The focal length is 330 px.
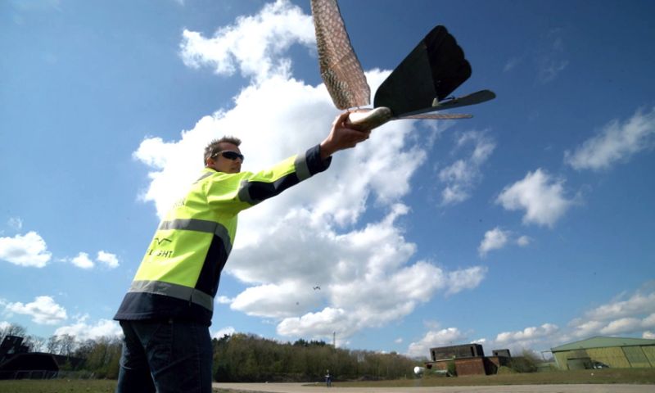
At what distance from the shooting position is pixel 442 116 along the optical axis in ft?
7.61

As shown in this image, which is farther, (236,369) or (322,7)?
(236,369)

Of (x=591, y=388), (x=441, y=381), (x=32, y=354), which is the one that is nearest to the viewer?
(x=591, y=388)

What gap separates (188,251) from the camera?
2.27 metres

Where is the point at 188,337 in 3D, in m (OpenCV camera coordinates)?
(-0.85, 0.86, 2.03)

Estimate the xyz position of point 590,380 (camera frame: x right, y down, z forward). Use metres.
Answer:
(17.51, 12.23, 22.06)

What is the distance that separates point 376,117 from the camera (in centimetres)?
195

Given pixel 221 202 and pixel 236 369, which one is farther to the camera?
pixel 236 369

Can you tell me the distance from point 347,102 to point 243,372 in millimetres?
78978

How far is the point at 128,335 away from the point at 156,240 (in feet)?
2.18

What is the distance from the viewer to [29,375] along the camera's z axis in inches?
2111

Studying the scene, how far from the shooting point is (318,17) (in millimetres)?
2289

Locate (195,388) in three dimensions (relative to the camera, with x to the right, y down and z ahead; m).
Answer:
(-0.77, 1.11, 1.92)

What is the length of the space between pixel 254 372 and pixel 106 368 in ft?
91.0

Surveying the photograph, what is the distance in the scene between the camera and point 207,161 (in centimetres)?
309

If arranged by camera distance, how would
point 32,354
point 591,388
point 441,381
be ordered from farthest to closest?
point 32,354 → point 441,381 → point 591,388

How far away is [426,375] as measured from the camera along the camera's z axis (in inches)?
2502

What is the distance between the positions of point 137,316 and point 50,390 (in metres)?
24.9

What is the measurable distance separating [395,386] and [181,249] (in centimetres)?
3210

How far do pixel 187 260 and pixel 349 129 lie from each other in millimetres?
1380

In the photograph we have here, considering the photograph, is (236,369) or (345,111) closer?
(345,111)

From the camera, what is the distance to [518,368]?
6003 centimetres

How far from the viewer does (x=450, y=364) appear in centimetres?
6384
